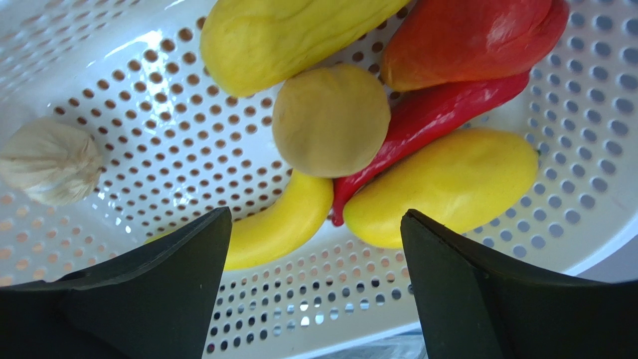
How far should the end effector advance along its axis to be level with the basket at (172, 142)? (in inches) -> 2.8
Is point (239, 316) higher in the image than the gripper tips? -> no
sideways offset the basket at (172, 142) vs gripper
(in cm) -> 9.4 left
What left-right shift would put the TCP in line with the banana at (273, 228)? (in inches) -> 1.1 left
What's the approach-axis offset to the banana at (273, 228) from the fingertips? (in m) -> 0.029
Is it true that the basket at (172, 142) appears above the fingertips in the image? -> yes
